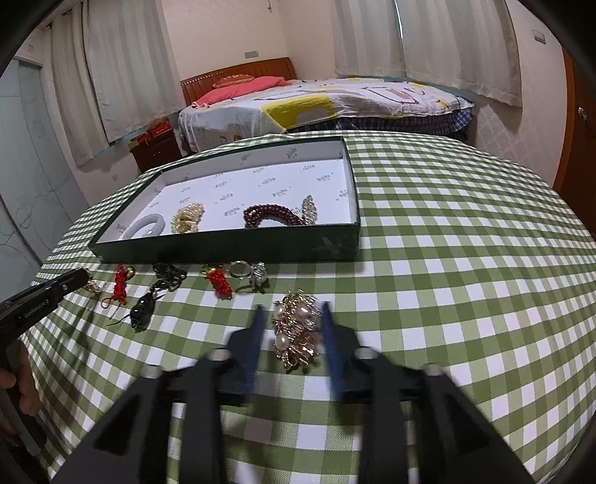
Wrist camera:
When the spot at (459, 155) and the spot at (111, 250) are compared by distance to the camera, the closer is the spot at (111, 250).
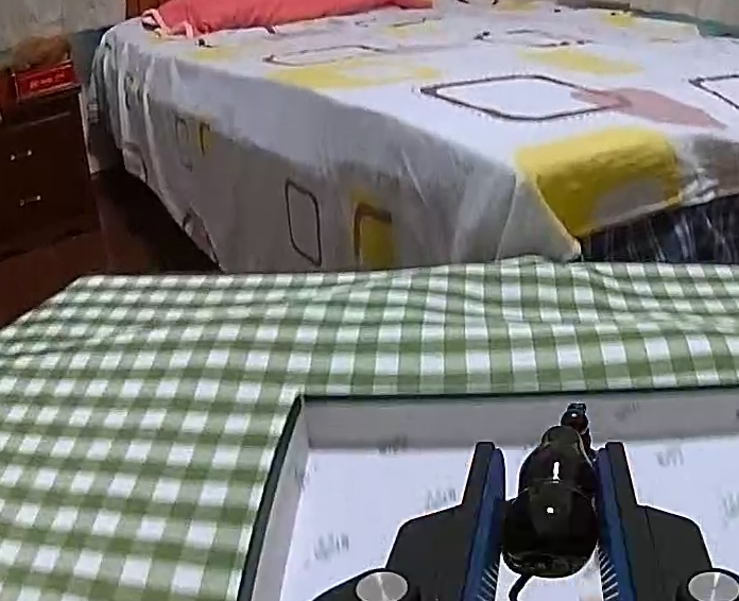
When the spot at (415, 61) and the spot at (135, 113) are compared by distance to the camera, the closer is the spot at (415, 61).
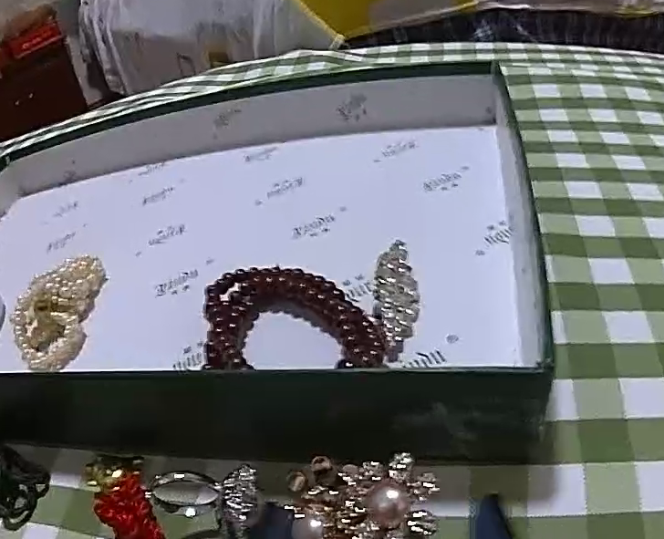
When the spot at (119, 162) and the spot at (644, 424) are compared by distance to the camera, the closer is the spot at (644, 424).
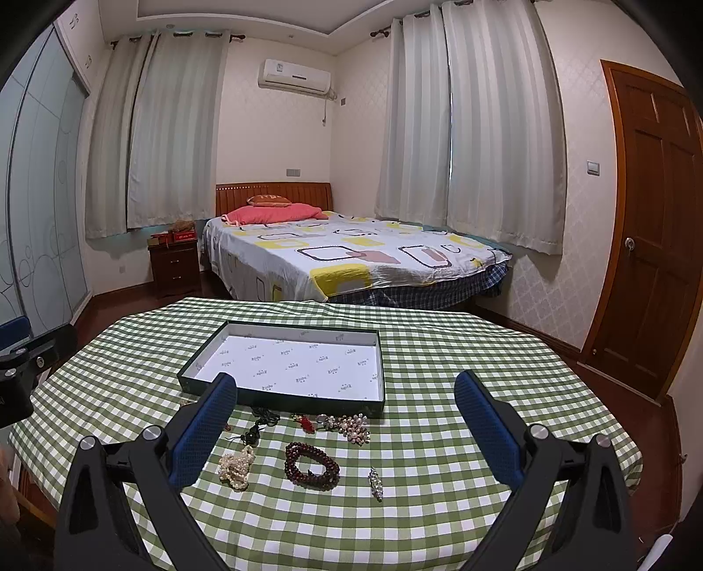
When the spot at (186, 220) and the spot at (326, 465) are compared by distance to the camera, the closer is the spot at (326, 465).
